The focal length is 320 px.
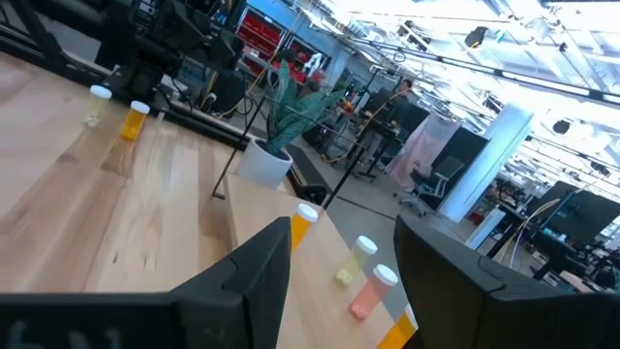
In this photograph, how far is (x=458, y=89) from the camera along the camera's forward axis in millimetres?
4769

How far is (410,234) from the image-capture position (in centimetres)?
9.0

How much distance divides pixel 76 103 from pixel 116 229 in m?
0.326

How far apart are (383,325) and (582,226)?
9.639 feet

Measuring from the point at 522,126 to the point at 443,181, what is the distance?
49.61 inches

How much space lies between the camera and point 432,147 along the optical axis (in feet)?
15.646

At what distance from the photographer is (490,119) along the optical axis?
4.667 metres

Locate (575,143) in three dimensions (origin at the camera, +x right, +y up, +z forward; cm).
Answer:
(350.6, 43.6, 413.3)

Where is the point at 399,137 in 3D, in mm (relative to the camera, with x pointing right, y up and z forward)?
(1315, 607, 4809)

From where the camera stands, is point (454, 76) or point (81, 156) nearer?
point (81, 156)

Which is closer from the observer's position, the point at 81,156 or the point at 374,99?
the point at 81,156

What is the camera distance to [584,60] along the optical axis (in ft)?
11.861

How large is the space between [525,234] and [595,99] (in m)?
2.266

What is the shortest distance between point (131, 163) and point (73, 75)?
29.7 cm

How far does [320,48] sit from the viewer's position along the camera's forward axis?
469.6cm

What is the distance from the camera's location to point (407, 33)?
15.781 ft

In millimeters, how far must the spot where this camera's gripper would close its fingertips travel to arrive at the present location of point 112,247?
297

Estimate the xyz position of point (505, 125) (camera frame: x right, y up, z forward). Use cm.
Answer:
(263.6, 70.4, 427.4)

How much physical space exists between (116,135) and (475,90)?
517.5cm

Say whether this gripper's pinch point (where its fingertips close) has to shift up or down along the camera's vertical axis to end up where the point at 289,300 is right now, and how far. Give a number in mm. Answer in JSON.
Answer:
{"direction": "down", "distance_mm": 104}

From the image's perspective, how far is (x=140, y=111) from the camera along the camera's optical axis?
1.631 ft

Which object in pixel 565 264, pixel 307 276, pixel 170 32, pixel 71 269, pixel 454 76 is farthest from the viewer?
pixel 454 76

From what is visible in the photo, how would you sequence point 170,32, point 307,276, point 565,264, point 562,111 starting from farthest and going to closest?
point 562,111, point 565,264, point 170,32, point 307,276

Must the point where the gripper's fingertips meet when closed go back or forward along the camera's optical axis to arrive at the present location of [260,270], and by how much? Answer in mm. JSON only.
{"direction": "back", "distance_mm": 43}

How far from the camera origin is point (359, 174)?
16.487ft

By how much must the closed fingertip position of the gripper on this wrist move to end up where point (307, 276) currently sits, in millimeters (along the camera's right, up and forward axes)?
(-18, -98, 252)

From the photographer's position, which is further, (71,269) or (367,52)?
(367,52)
